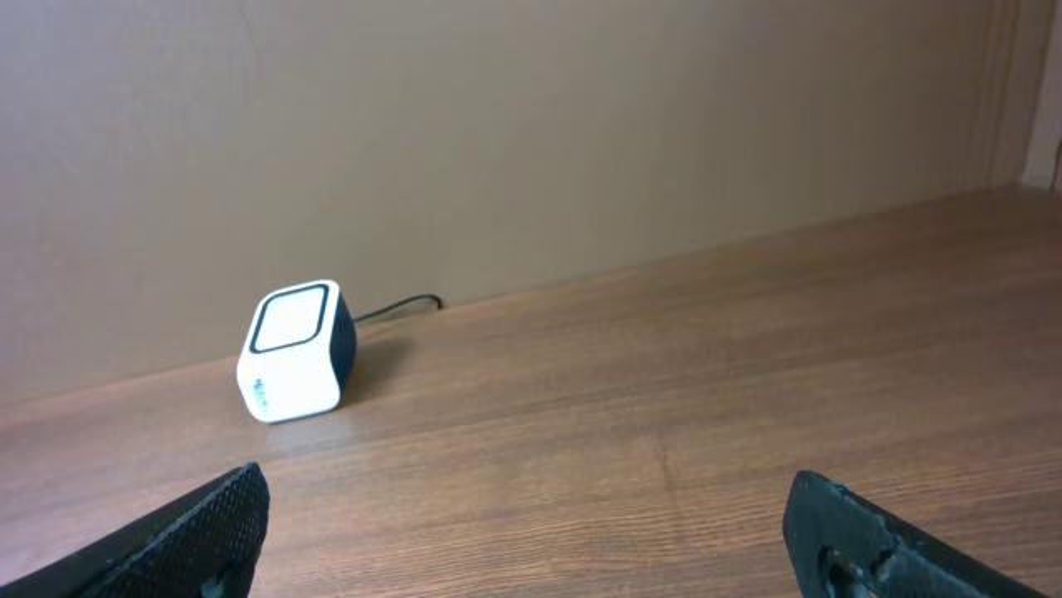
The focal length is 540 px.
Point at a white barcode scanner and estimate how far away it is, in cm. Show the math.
Position in the image: (301, 346)
Edges: (237, 366), (356, 337)
Apparent size = √((356 - 237)² + (366 - 337)²) = 122 px
Physical size ≈ 11.2 cm
Distance from the camera = focal length · physical size / apparent size = 540 · 11.2 / 122 = 49.6 cm
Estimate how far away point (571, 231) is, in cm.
61.0
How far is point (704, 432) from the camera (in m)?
0.36
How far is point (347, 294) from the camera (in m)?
0.64
